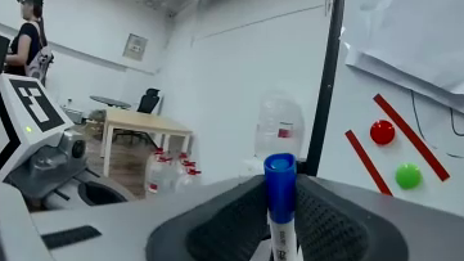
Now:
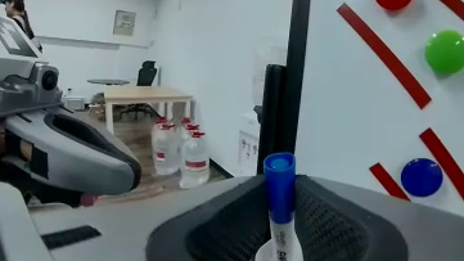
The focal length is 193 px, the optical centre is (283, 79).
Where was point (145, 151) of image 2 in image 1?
[138, 178]
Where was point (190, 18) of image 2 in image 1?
[201, 56]
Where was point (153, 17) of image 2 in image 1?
[164, 46]
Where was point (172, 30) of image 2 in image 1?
[181, 63]
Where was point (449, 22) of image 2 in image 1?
[413, 156]
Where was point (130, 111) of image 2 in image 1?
[126, 134]
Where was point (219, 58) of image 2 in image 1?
[224, 100]
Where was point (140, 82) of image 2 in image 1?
[141, 109]
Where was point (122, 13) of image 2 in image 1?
[135, 37]
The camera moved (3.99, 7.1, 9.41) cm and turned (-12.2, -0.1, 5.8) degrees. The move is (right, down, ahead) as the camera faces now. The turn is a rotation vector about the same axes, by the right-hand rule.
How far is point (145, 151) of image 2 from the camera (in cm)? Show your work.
In image 1: (138, 178)
Lens distortion: too large to triangulate
Depth by eye: about 214.2 cm
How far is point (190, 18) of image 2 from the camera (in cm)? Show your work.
In image 1: (201, 56)
Lens distortion: too large to triangulate
Depth by eye: about 257.8 cm
